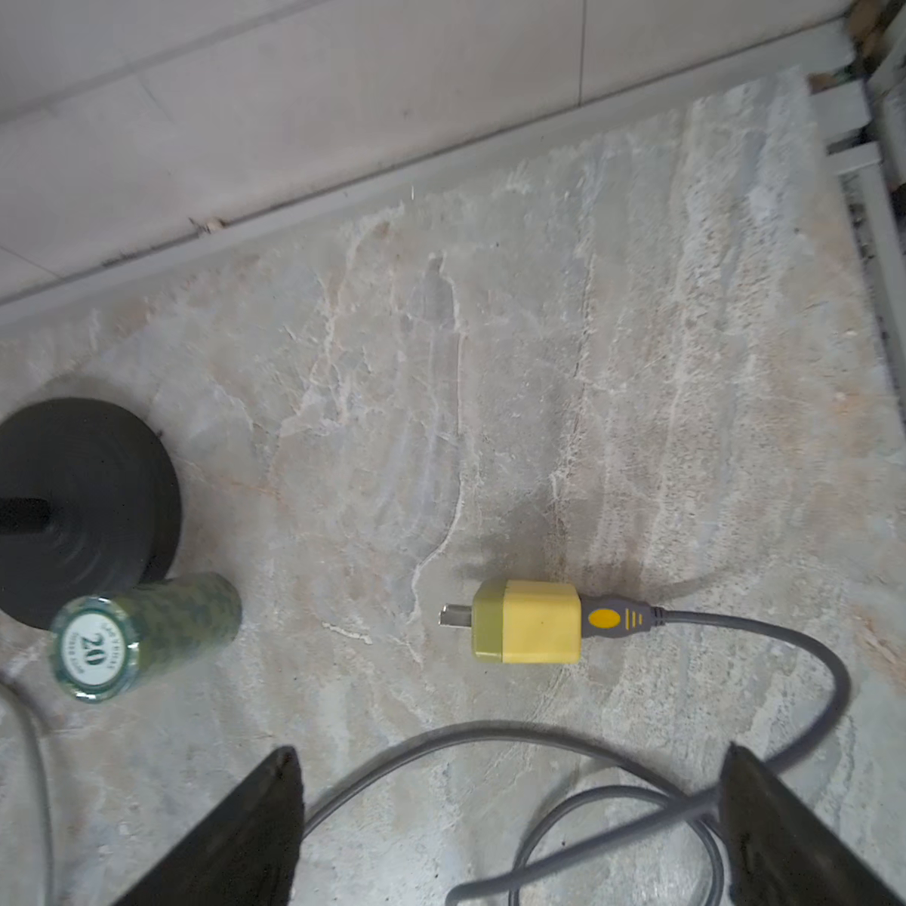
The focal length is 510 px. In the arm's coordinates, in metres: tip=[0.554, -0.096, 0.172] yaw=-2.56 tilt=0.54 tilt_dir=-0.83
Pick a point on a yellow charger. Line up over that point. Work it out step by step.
Yellow charger: at (529, 622)
Going straight down, the gripper lands at: (530, 633)
Offset right in the picture ≈ 0.000 m
Offset up in the picture ≈ 0.005 m
Picture right, in the arm's axes = (cos(yaw), sin(yaw)) = (cos(-2.56), sin(-2.56)) = (-0.836, -0.549)
Picture up, in the arm's axes = (-sin(yaw), cos(yaw)) = (0.549, -0.836)
Move = offset right × picture right + offset up × picture up = 0.000 × (-0.836, -0.549) + 0.005 × (0.549, -0.836) = (0.003, -0.004) m
Goal = tip + move = (0.554, -0.096) + (0.003, -0.004) = (0.557, -0.100) m
Length of the move = √(0.003² + (-0.004)²) = 0.005 m
Already lined up (within 0.02 m)? 0.005 < 0.02, so yes
